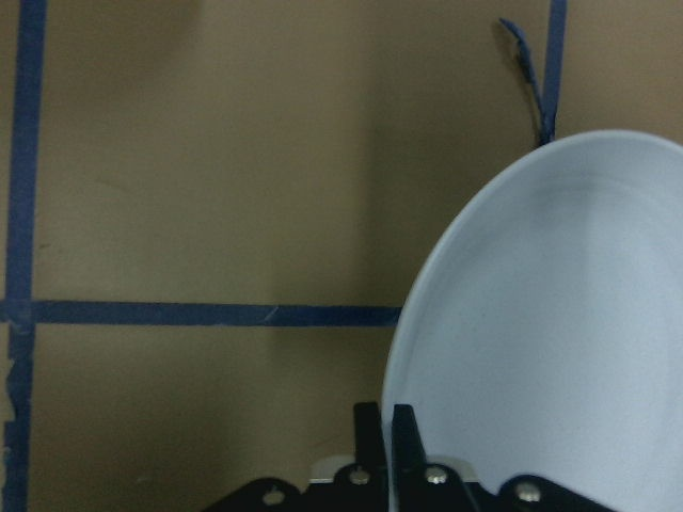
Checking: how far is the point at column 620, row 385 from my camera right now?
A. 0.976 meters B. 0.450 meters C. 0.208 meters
C. 0.208 meters
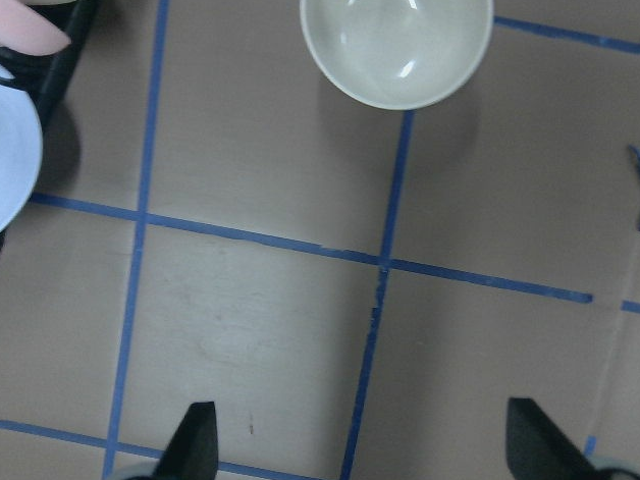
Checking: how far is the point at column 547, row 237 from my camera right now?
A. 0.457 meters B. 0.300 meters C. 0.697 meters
A. 0.457 meters
